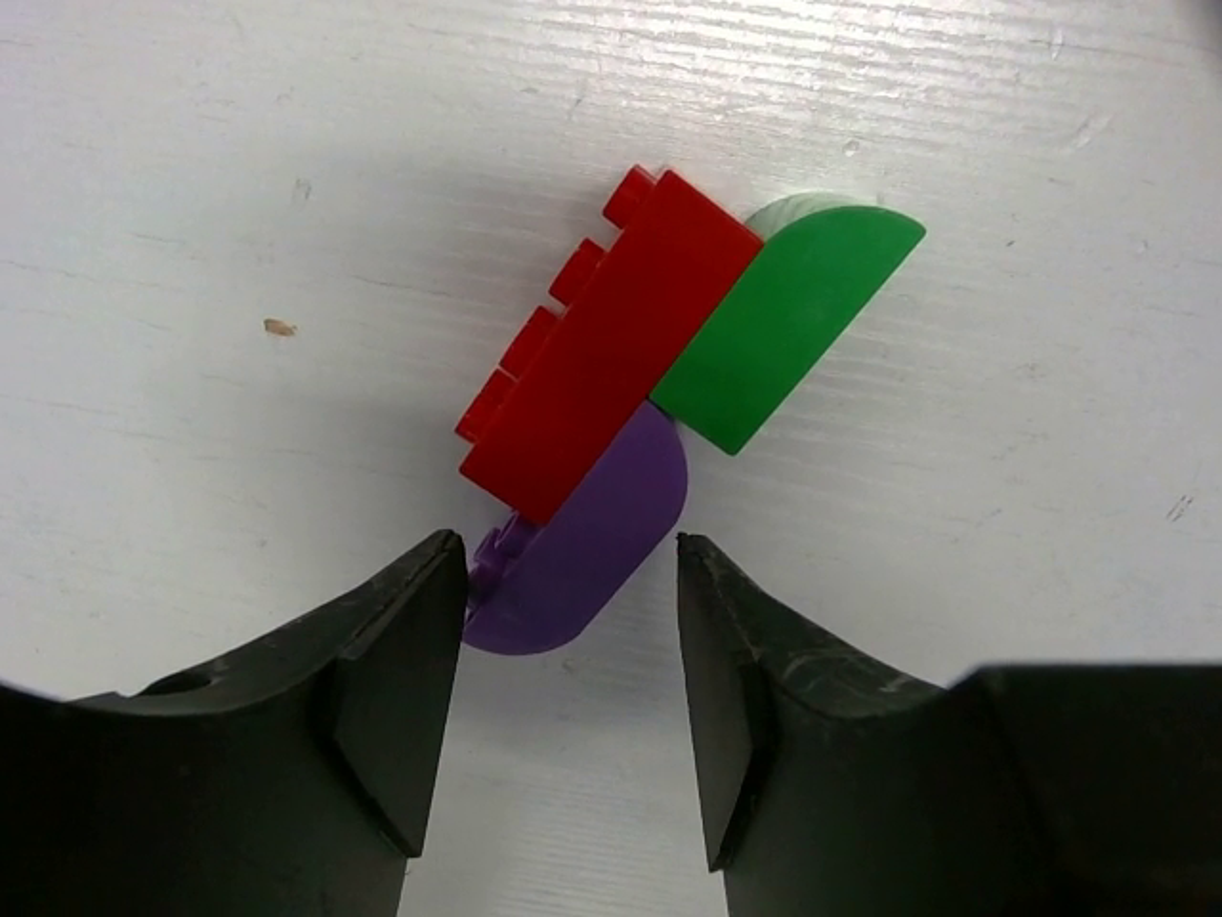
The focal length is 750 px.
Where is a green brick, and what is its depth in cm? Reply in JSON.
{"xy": [793, 325], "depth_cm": 12.4}
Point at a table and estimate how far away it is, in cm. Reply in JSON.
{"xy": [230, 230], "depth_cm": 15.3}
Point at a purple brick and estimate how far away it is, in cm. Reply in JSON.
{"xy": [592, 537], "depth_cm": 14.0}
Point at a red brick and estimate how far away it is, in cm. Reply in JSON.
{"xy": [621, 344], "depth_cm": 12.4}
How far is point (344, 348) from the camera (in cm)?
16.1
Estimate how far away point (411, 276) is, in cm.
15.4
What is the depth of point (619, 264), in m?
0.118
